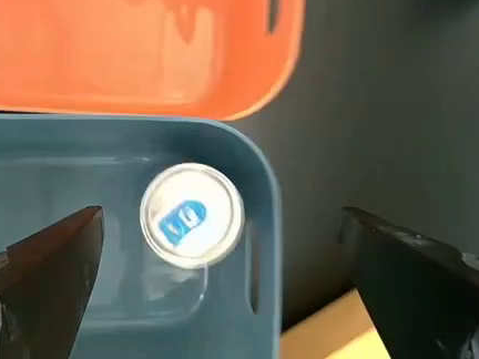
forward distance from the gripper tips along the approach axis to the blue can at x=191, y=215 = 6.9cm
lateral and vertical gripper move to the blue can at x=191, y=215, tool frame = 0.8cm to the left; 3.7cm down
